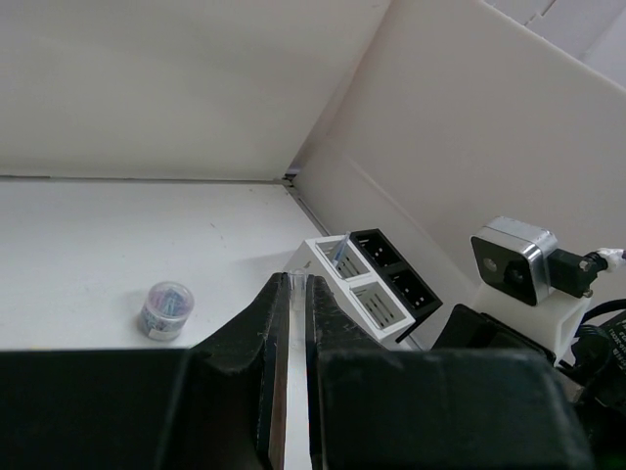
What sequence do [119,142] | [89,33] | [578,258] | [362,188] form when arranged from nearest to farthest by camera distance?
[578,258] → [89,33] → [119,142] → [362,188]

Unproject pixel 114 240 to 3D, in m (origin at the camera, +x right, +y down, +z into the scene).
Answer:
(-0.300, 0.000, 0.569)

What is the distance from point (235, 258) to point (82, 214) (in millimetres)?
244

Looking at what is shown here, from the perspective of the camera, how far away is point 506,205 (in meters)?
0.70

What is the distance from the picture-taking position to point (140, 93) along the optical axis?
58.8cm

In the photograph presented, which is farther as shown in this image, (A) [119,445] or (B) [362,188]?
(B) [362,188]

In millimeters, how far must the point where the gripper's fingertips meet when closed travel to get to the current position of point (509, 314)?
142

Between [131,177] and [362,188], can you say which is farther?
[362,188]

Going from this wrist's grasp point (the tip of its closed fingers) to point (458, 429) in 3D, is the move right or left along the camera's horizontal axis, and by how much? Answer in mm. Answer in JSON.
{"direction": "right", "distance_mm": 17}

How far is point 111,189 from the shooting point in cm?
63.8

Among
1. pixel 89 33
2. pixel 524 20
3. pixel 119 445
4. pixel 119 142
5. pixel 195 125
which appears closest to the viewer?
pixel 119 445

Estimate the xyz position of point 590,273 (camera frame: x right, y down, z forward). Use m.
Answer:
(0.139, 0.017, 0.192)

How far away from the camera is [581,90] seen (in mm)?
591

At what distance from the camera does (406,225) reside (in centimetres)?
84.5

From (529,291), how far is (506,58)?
1.963 ft

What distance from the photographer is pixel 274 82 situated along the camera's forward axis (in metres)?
0.72

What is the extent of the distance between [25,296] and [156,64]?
1.200 feet

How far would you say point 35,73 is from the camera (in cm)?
48.8

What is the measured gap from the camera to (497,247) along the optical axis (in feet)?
0.69

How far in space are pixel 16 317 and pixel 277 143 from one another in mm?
585

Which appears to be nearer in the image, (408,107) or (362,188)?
(408,107)

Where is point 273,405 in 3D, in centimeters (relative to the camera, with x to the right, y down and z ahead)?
(-0.9, 3.4, 7.8)

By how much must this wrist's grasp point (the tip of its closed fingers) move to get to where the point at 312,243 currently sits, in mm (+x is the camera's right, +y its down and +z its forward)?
(1, -12, 449)

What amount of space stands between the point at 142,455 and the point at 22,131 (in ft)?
2.17

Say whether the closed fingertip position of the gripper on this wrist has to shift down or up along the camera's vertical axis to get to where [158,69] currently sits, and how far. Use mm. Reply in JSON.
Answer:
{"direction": "up", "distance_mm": 276}

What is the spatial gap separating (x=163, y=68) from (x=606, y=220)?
2.398 ft

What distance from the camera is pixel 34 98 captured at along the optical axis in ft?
1.67
